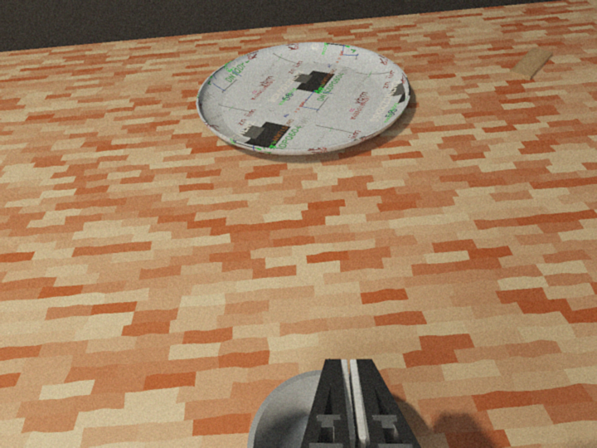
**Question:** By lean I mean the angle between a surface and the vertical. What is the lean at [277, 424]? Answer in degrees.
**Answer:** 4 deg

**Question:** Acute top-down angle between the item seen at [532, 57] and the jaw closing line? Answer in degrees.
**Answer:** 51 deg

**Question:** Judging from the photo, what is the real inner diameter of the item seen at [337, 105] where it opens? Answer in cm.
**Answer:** 19.8 cm

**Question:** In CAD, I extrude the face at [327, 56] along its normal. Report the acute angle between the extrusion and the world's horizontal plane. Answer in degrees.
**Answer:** 68 deg

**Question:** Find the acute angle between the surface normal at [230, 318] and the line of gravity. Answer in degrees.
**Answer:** 0 deg

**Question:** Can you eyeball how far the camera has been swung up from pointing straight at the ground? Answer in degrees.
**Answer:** 44 deg

